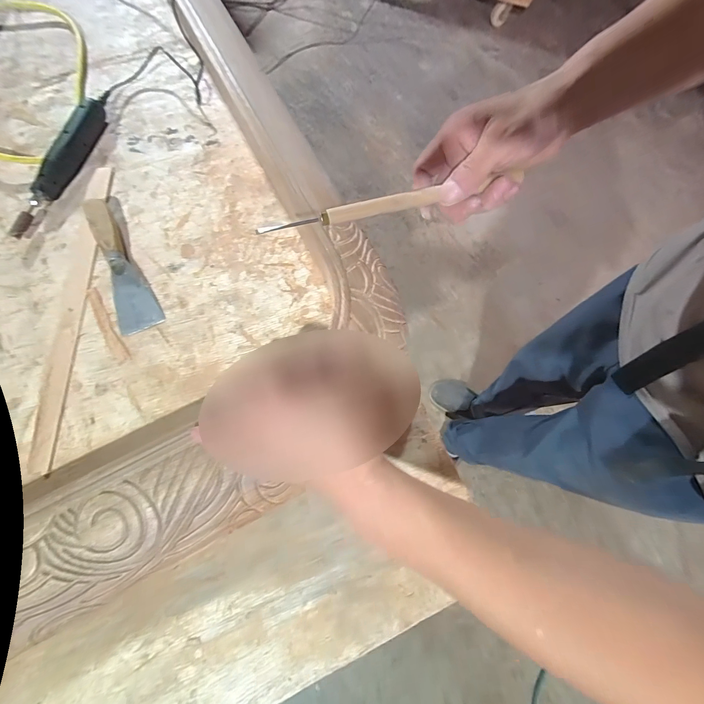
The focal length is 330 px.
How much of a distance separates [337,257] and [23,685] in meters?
0.452

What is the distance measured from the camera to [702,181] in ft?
6.183

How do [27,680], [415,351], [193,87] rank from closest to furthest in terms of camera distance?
[27,680], [193,87], [415,351]

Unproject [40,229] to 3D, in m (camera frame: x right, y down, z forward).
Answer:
(-0.366, -0.144, 0.388)

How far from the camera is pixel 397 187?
1557 millimetres

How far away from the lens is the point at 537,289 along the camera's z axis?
1378mm

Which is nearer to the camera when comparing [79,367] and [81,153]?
[79,367]

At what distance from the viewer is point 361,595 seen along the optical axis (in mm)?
293

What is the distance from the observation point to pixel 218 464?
0.285m

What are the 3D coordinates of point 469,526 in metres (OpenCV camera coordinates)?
(0.072, 0.107, 0.203)

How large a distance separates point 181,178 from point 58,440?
0.326m

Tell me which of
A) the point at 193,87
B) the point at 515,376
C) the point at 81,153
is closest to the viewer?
the point at 81,153

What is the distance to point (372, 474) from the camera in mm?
221

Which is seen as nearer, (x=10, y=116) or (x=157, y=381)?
(x=157, y=381)

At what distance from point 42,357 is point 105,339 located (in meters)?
0.064

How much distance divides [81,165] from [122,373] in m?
0.282

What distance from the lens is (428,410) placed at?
1170mm

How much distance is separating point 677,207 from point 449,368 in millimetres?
1966

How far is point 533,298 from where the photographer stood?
137.3 centimetres

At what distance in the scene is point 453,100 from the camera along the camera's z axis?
5.950 ft

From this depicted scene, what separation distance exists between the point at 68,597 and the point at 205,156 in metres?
0.477

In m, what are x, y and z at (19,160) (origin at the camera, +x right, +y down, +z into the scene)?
(-0.400, -0.231, 0.398)

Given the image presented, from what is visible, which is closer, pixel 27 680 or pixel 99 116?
pixel 27 680
